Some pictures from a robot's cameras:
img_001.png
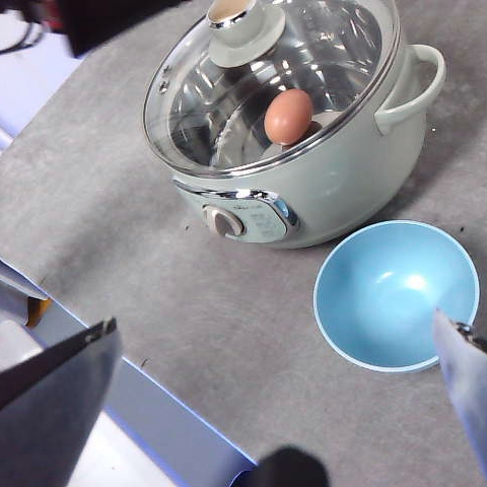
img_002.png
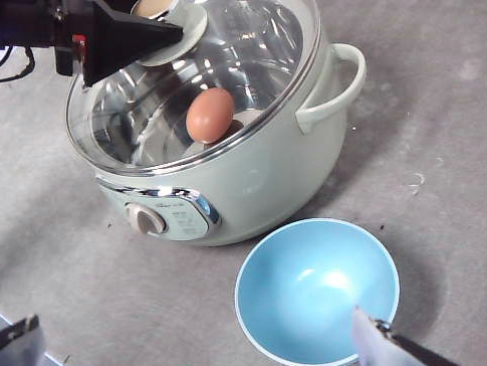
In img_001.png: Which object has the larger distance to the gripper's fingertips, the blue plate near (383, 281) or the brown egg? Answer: the brown egg
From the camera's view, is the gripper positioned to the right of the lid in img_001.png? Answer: nope
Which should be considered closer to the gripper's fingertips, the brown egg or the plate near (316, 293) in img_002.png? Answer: the plate
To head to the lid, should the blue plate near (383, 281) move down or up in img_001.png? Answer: up
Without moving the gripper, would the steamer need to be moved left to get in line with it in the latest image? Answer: yep
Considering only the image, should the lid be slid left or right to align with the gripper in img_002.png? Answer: left
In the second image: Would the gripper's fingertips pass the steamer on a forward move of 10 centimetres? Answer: nope
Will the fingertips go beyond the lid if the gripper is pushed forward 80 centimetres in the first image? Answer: yep
